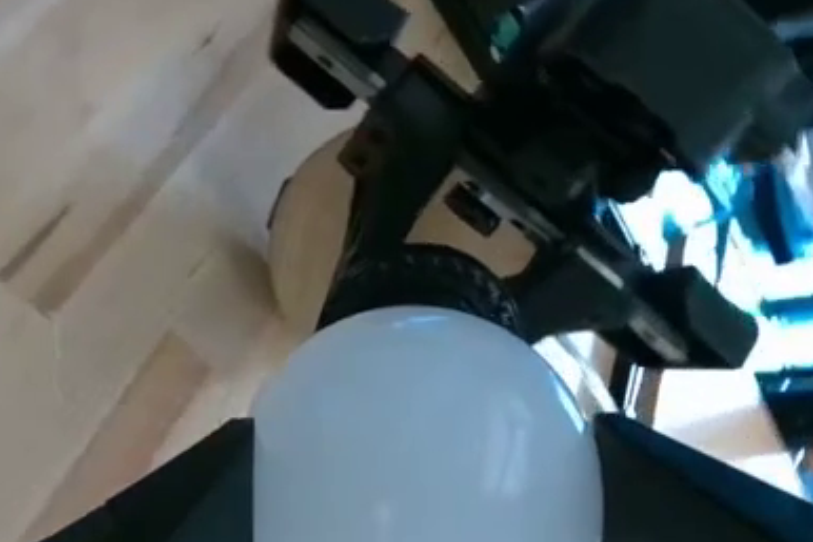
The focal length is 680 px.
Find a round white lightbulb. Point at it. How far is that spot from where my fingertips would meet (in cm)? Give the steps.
Where the fingertips would meet: pixel (435, 443), depth ≈ 10.9 cm
Round white lightbulb: pixel (424, 498), depth ≈ 9.0 cm
Ahead = object depth − fingertip depth = 9.0 − 10.9 = -1.9 cm
Right of the fingertips ≈ -0.3 cm
Down from the fingertips ≈ 0.4 cm
Total distance = √(ahead² + right² + down²) = √((-1.9)² + (-0.3)² + 0.4²) = 2.0 cm
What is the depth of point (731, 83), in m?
0.154
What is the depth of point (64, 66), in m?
0.302
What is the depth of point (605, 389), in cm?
66.7
